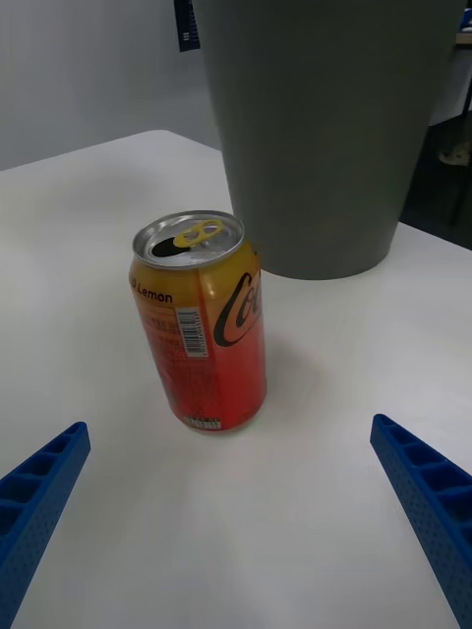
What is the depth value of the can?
0.179 meters.
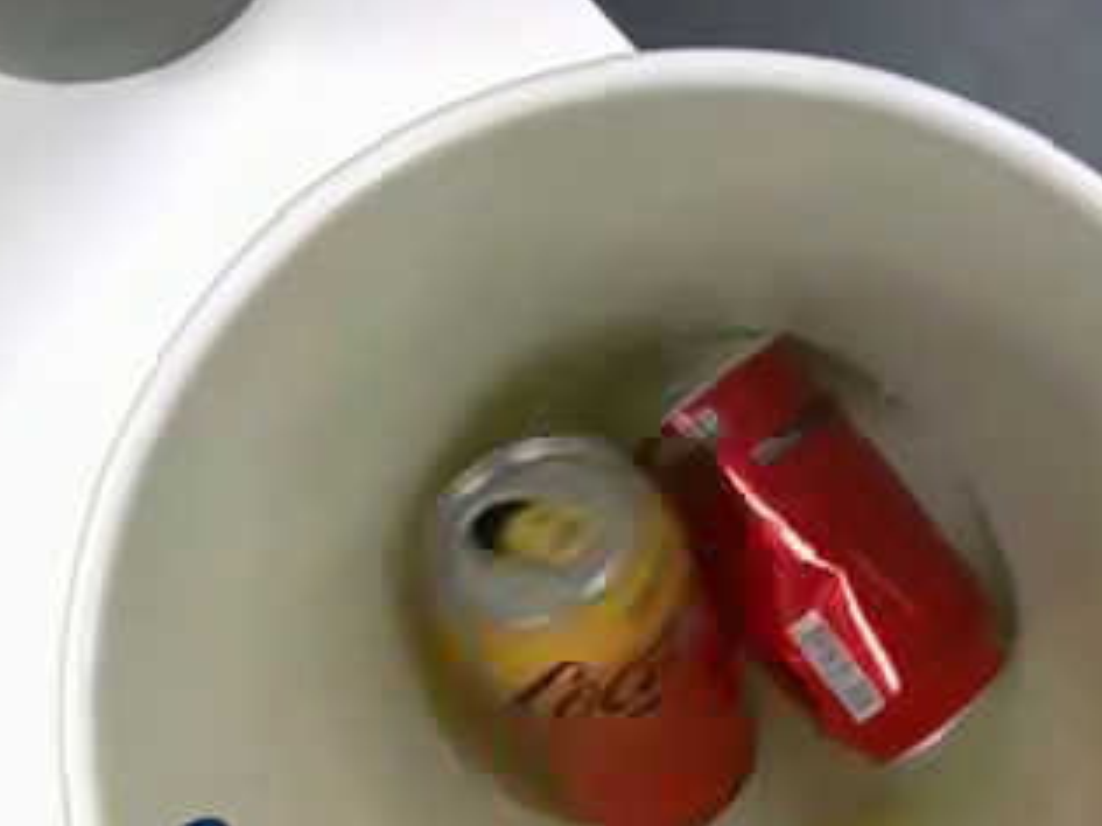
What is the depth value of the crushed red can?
0.380 meters.
